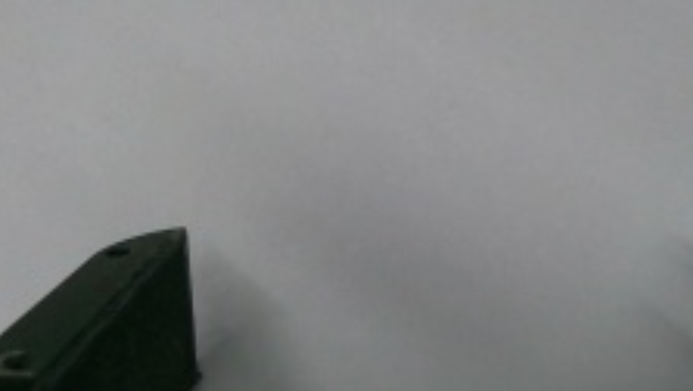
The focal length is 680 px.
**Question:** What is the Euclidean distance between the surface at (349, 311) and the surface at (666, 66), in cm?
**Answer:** Around 8.2 centimetres, point to point.

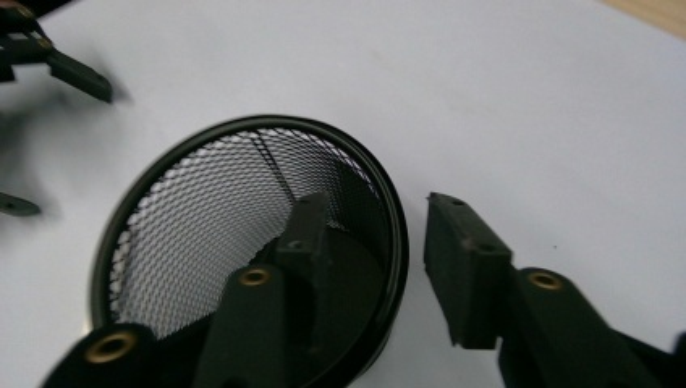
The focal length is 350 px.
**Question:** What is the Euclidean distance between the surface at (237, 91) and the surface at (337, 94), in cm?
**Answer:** Around 7.5 centimetres, point to point.

